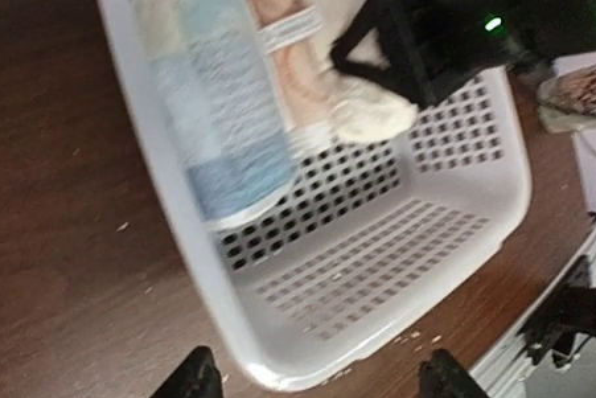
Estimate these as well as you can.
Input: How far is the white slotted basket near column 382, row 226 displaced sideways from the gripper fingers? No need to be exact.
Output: Close to 49 millimeters right.
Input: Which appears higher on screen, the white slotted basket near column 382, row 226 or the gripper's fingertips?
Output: The white slotted basket near column 382, row 226 is higher in the photo.
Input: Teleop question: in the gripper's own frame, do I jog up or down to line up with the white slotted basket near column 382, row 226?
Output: It's down in the gripper's frame.
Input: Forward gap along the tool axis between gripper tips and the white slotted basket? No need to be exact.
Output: 225 millimeters in the pointing direction.
